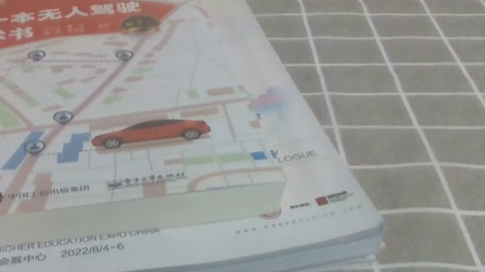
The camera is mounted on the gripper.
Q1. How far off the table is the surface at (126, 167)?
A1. ~0.035 m.

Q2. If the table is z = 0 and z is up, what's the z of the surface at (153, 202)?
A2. ~0.033 m.

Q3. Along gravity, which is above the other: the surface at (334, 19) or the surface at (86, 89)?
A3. The surface at (86, 89).

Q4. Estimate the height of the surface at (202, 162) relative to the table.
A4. ~0.035 m.

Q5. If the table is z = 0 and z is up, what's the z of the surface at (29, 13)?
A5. ~0.036 m.

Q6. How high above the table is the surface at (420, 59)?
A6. ~0.000 m.

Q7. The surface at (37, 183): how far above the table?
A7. ~0.035 m.

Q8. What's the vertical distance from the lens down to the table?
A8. ~0.217 m.

